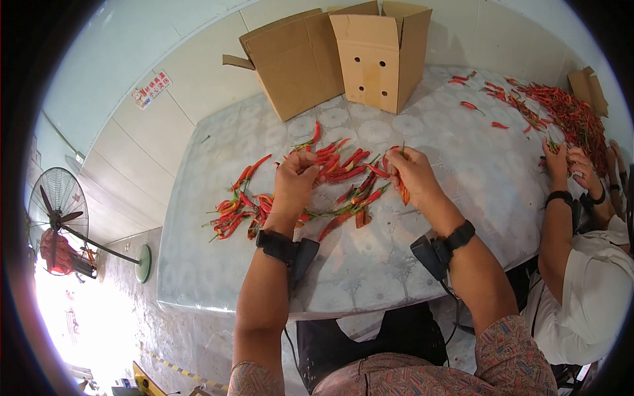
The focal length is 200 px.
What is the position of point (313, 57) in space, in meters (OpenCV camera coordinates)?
(-0.053, -0.368, 0.388)

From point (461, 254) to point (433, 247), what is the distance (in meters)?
0.048

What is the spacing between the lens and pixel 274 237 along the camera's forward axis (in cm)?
28.4

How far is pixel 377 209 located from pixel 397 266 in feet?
0.350

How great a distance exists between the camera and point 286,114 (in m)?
0.488

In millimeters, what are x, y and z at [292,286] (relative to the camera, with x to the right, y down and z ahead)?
(-71, 126, 311)

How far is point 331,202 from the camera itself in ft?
1.242

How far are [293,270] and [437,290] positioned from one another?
0.235 m

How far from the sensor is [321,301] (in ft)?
1.010

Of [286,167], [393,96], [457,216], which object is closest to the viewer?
[457,216]

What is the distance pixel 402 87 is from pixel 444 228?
331 millimetres

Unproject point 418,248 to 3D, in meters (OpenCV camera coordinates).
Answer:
(0.120, 0.056, 0.271)

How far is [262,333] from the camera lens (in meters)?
0.242

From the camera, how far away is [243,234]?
387 millimetres

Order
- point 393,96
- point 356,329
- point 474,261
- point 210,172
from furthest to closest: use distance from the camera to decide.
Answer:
point 356,329, point 210,172, point 393,96, point 474,261

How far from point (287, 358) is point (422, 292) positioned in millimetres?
993

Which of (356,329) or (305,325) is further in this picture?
(356,329)

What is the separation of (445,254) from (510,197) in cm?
23.3

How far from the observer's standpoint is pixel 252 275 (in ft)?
0.895

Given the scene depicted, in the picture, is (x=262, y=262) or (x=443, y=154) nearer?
(x=262, y=262)

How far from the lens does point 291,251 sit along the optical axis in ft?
0.990

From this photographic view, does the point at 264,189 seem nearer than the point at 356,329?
Yes

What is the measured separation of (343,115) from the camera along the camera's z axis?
47.9 cm
